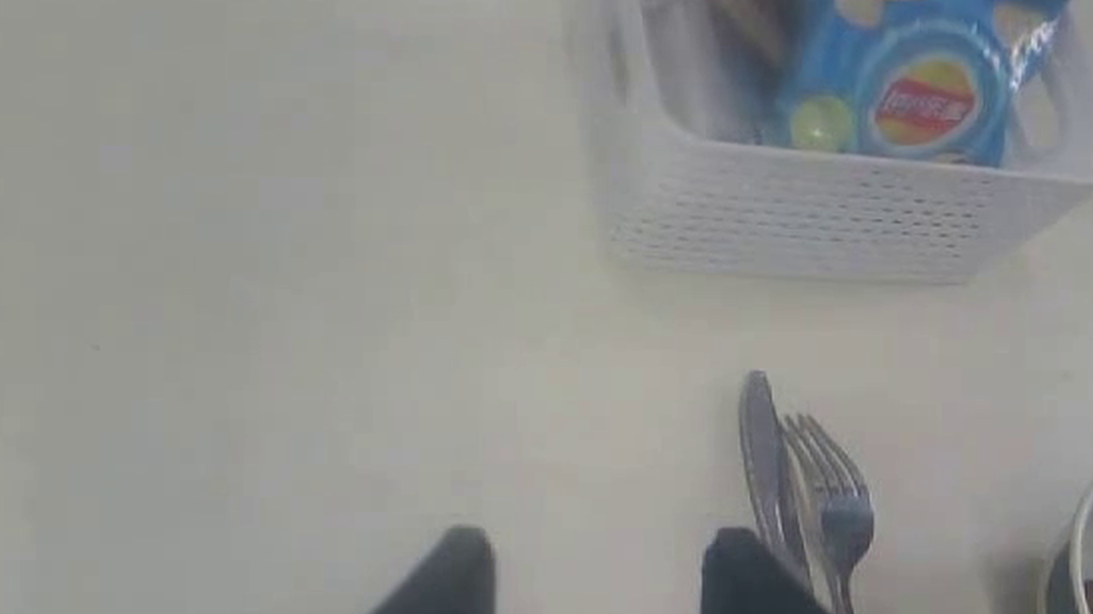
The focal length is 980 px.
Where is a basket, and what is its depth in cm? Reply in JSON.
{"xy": [693, 202], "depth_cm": 37.2}
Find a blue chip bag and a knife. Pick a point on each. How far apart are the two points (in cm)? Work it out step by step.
Blue chip bag: at (918, 50), depth ≈ 37.9 cm
Knife: at (766, 469), depth ≈ 38.8 cm
Difference in the image plane ≈ 17.2 cm
Depth difference = 38.8 - 37.9 = 0.9 cm
Straight-line distance = √(difference in the image plane² + depth difference²) = √(17.2² + 0.9²) = 17.2 cm
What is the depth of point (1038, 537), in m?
0.42
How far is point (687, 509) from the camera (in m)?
0.38
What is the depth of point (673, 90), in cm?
39.2
